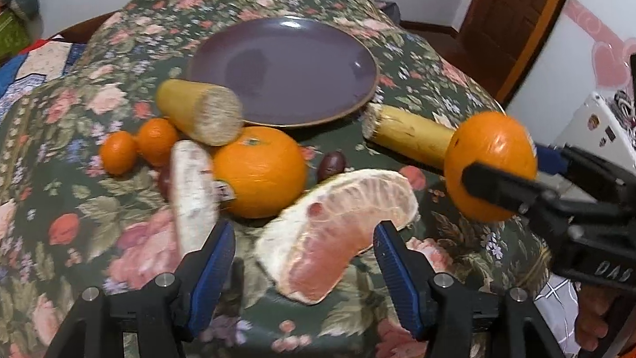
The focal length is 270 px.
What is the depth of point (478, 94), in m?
0.348
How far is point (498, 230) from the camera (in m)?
0.174
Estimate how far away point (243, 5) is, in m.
0.482
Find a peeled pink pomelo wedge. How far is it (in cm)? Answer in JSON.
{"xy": [336, 226], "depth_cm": 15.3}
